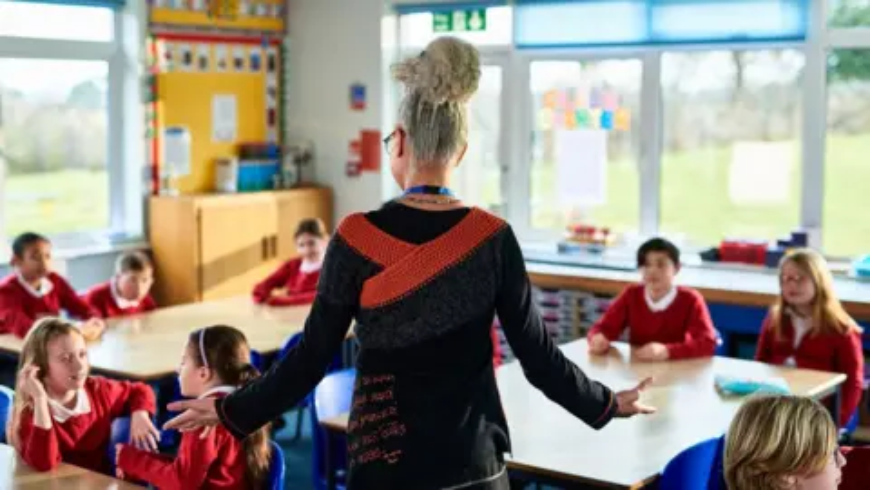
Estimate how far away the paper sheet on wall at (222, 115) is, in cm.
808.6
